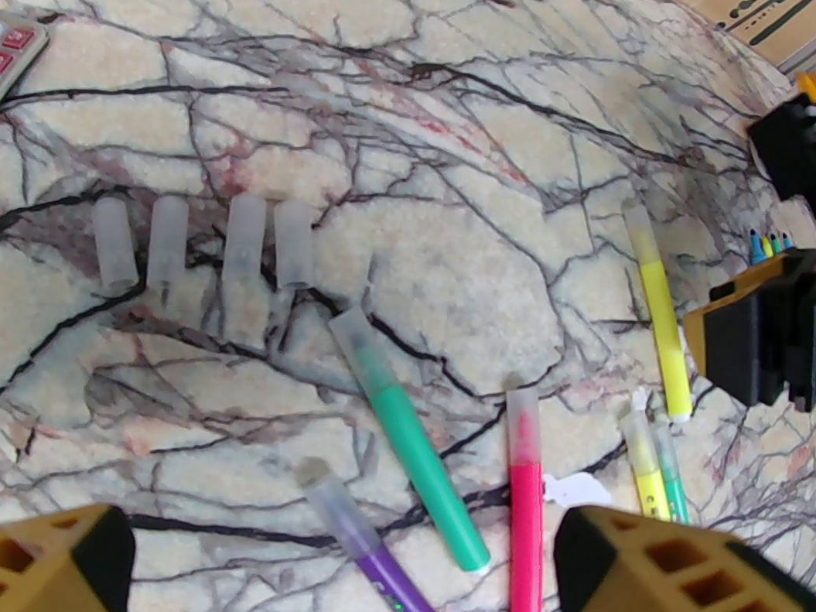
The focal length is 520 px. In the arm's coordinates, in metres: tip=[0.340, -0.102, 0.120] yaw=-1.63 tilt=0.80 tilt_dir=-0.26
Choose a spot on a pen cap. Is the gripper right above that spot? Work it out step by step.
Pen cap: pixel (324, 490)
Where the gripper would land: (262, 481)
Error right in the picture ~ 0.024 m
Error up in the picture ~ -0.004 m
Picture right, in the arm's axes = (cos(yaw), sin(yaw)) = (cos(-1.63), sin(-1.63)) = (-0.059, -0.998)
Picture up, in the arm's axes = (-sin(yaw), cos(yaw)) = (0.998, -0.059)
Move = error right * picture right + error up * picture up = 0.024 * (-0.059, -0.998) + (-0.004) * (0.998, -0.059) = (-0.005, -0.024) m
Target = tip + move = (0.340, -0.102) + (-0.005, -0.024) = (0.335, -0.126) m
Distance to move = sqrt((-0.005)**2 + (-0.024)**2) = 0.025 m
Lined up (within 0.02 m)? 0.025 >= 0.02, so no
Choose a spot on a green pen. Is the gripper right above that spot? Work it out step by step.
Green pen: pixel (351, 330)
Where the gripper would land: (262, 481)
Error right in the picture ~ 0.035 m
Error up in the picture ~ 0.062 m
Picture right, in the arm's axes = (cos(yaw), sin(yaw)) = (cos(-1.63), sin(-1.63)) = (-0.059, -0.998)
Picture up, in the arm's axes = (-sin(yaw), cos(yaw)) = (0.998, -0.059)
Move = error right * picture right + error up * picture up = 0.035 * (-0.059, -0.998) + 0.062 * (0.998, -0.059) = (0.060, -0.039) m
Target = tip + move = (0.340, -0.102) + (0.060, -0.039) = (0.400, -0.141) m
Distance to move = sqrt(0.060**2 + (-0.039)**2) = 0.072 m
Lined up (within 0.02 m)? 0.072 >= 0.02, so no
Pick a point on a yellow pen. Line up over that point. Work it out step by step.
Yellow pen: pixel (636, 220)
Where the gripper would land: (262, 481)
Error right in the picture ~ 0.219 m
Error up in the picture ~ 0.135 m
Picture right, in the arm's axes = (cos(yaw), sin(yaw)) = (cos(-1.63), sin(-1.63)) = (-0.059, -0.998)
Picture up, in the arm's axes = (-sin(yaw), cos(yaw)) = (0.998, -0.059)
Move = error right * picture right + error up * picture up = 0.219 * (-0.059, -0.998) + 0.135 * (0.998, -0.059) = (0.122, -0.227) m
Target = tip + move = (0.340, -0.102) + (0.122, -0.227) = (0.462, -0.329) m
Distance to move = sqrt(0.122**2 + (-0.227)**2) = 0.258 m
Lined up to begin with (within 0.02 m)? 0.258 >= 0.02, so no
